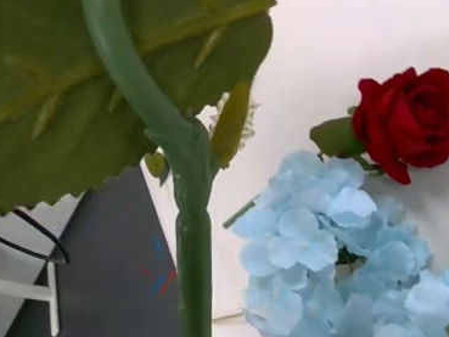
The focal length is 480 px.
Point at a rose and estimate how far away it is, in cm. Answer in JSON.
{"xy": [427, 119], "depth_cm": 34.4}
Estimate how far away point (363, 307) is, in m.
0.33
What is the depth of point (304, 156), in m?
0.40
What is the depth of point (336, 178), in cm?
38.0
